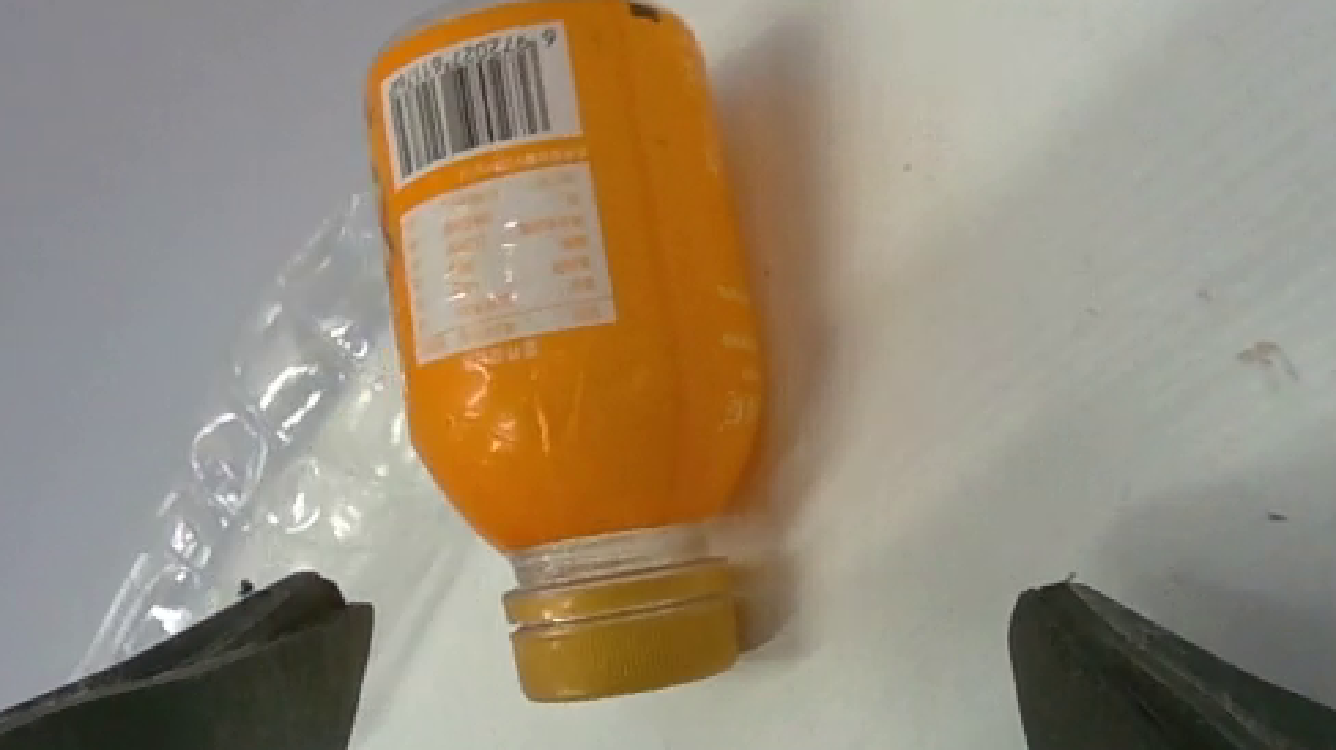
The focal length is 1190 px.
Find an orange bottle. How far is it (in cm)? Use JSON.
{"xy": [576, 321], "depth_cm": 18.6}
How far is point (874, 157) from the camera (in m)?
0.20
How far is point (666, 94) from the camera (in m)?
0.20
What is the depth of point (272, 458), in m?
0.37
